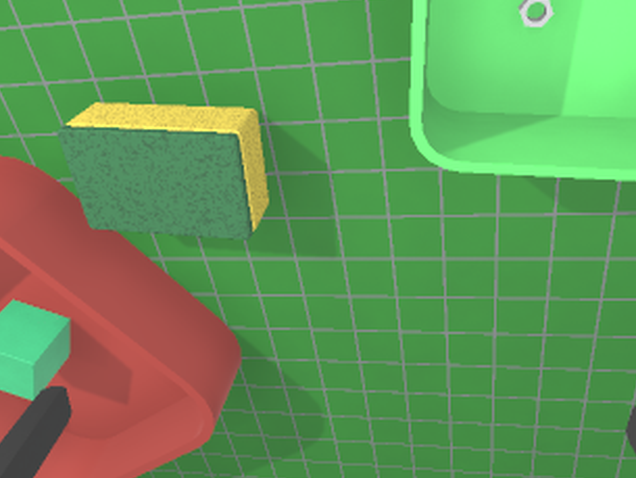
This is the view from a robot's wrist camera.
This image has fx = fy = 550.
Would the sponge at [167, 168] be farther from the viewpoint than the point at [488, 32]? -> yep
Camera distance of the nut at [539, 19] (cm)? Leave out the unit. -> 23.7
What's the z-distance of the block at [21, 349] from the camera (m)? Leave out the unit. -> 0.406
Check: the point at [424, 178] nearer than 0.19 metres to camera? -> nope
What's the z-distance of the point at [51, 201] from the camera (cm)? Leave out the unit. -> 35.1
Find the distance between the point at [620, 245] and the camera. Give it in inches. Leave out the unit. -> 12.0
